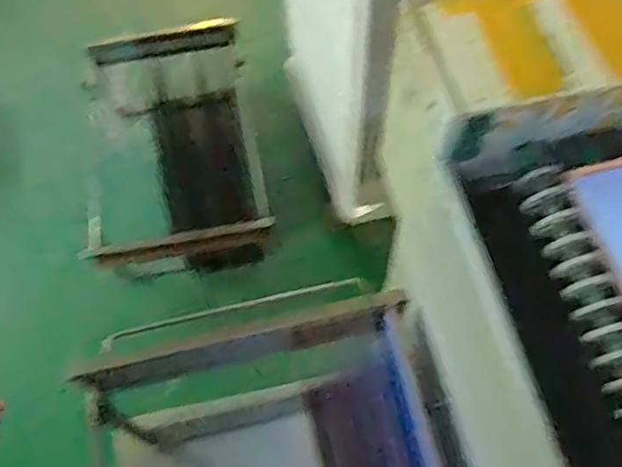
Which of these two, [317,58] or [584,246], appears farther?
[317,58]

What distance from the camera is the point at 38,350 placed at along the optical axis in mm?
1600

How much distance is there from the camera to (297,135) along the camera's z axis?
1875mm

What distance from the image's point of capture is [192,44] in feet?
5.864

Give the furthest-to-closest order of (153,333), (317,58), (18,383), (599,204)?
1. (317,58)
2. (18,383)
3. (153,333)
4. (599,204)

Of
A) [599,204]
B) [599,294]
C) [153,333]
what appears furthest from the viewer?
[153,333]

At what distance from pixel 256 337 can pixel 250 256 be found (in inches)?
40.63

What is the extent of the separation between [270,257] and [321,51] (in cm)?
63.5

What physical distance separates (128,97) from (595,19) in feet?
5.179

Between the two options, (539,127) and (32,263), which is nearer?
(539,127)

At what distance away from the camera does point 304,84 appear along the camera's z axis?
1841mm

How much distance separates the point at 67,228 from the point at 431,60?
141.1 centimetres

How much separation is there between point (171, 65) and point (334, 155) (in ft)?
1.856

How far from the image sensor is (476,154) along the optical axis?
582 millimetres

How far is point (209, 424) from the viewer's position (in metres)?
0.967

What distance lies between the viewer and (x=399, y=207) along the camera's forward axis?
75.4 cm

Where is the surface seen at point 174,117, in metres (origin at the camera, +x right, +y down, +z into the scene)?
(-0.428, -0.365, 1.913)

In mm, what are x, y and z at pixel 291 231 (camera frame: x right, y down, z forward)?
(-57, -6, 1829)

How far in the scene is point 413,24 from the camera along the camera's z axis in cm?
56.6

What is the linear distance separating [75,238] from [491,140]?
1.400 metres

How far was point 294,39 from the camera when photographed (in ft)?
6.136

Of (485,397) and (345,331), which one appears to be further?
(345,331)

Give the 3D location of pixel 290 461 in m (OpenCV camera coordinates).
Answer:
(-0.031, 0.351, 0.963)
